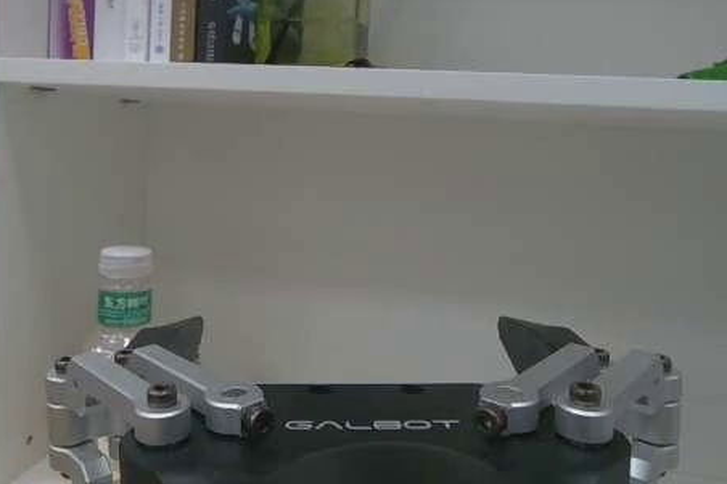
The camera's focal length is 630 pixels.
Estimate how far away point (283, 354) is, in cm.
68.0
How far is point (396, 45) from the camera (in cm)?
63.9
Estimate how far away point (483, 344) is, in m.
0.633
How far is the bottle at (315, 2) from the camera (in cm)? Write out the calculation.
Physical size ~ 9.3 cm
Opposite edges: (259, 0), (369, 5)
Size in pixels = sqrt((369 - 259)**2 + (5 - 0)**2) = 110 px
Depth = focal length * physical size / size in pixels = 630 * 9.3 / 110 = 53.3 cm
